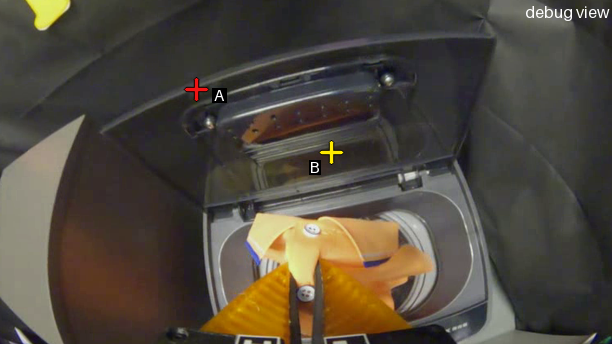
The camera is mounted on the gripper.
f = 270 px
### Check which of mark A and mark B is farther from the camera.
mark B

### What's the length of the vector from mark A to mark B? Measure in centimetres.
approximately 14.3cm

